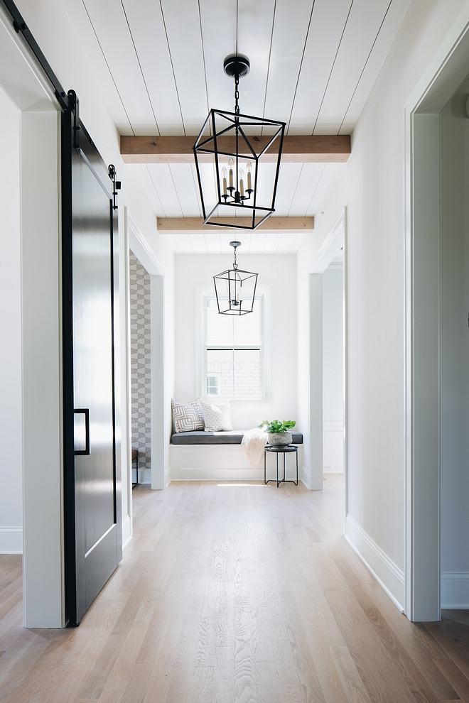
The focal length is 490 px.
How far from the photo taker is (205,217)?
265 cm

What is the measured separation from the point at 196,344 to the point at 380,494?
4.38 meters

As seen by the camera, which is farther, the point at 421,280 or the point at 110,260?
the point at 110,260

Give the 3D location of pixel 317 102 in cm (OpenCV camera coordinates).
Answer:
(52, -156, 309)

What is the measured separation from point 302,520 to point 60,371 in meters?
2.75

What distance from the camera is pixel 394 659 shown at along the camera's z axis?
201 cm

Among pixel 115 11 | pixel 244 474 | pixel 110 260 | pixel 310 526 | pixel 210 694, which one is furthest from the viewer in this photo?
pixel 244 474

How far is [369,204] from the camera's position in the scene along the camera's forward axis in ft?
10.2

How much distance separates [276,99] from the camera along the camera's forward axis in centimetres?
303

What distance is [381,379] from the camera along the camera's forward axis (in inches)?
112

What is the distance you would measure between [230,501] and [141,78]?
12.3 ft

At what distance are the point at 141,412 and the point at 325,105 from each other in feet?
13.6

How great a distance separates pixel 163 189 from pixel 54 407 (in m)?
2.83

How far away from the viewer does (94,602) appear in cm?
260

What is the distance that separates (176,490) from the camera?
18.2 ft

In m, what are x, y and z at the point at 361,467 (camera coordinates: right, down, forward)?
(0.86, 0.79, 3.34)

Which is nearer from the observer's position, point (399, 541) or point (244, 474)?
point (399, 541)

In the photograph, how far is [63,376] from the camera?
2295 millimetres

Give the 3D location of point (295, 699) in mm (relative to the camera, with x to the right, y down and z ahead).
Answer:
(220, 1247, 1770)

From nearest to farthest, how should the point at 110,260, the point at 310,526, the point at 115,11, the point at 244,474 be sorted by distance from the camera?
the point at 115,11 < the point at 110,260 < the point at 310,526 < the point at 244,474

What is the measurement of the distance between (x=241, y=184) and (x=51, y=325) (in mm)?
1138

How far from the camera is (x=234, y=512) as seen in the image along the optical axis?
14.7ft

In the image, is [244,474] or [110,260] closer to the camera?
[110,260]
